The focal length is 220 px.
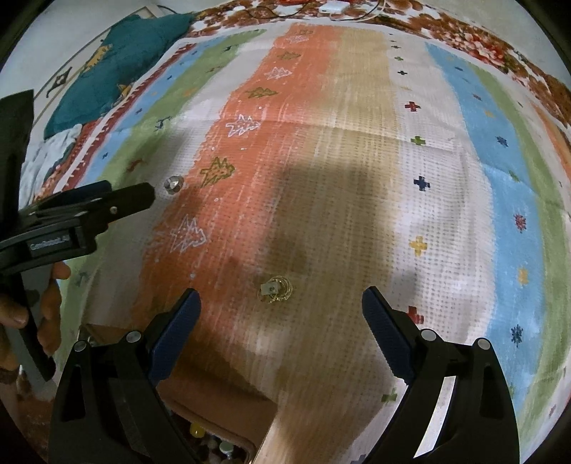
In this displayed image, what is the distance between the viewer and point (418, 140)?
0.182 metres

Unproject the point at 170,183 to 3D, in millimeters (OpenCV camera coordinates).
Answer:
(-123, -54, 211)

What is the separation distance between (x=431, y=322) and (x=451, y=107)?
0.905 feet

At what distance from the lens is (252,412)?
0.394ft

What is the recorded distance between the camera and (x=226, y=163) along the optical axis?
0.206 m

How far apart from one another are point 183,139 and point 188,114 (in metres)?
0.056

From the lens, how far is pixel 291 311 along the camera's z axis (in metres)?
0.147

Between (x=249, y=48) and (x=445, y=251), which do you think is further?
(x=249, y=48)

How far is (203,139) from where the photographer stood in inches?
9.02

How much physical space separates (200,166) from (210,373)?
7.73 inches

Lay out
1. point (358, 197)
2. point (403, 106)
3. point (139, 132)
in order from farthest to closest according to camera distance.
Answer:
point (139, 132)
point (403, 106)
point (358, 197)

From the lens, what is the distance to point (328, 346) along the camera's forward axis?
13.3 cm

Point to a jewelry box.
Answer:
(214,434)

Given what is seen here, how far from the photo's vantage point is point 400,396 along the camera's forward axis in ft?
0.343

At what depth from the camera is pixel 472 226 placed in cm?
14.0

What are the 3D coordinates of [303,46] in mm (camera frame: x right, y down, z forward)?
(36, -345, 294)

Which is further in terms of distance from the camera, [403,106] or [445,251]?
[403,106]

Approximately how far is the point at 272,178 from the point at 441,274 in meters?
0.164
